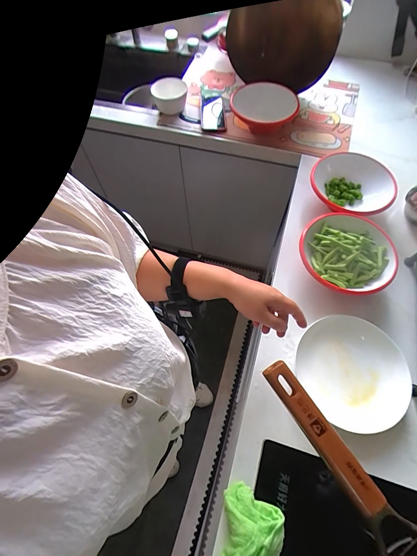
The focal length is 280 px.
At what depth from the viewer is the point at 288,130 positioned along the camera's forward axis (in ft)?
2.96

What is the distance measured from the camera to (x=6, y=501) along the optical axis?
0.18m

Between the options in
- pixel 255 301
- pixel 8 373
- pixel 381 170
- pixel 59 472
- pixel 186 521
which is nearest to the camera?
pixel 8 373

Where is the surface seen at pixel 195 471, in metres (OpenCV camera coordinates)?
(-0.054, 0.788, 1.155)

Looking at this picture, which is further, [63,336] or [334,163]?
[334,163]

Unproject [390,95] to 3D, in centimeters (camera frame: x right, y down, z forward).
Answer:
(62.6, -63.0, 97.6)

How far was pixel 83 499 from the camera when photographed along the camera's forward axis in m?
0.22

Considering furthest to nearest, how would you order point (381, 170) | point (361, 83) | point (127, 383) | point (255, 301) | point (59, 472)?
point (361, 83) > point (381, 170) > point (255, 301) > point (127, 383) > point (59, 472)

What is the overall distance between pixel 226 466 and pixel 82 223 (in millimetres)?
1238

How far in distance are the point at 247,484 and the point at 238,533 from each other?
6.5cm

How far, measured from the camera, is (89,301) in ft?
0.82

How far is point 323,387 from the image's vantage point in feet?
1.80

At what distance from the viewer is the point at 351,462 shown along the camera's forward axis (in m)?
0.32

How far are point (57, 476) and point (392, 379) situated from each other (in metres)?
0.54

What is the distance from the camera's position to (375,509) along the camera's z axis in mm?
305

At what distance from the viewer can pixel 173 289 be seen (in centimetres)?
47.5

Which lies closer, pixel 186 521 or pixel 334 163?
pixel 334 163

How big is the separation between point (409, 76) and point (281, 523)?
1421 millimetres

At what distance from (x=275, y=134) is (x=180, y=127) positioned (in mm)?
300

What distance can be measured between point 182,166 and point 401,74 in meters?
0.90

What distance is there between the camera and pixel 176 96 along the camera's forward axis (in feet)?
3.02

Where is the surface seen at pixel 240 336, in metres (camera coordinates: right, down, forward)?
(0.155, 0.286, 1.380)

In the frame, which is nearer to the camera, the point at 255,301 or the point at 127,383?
the point at 127,383
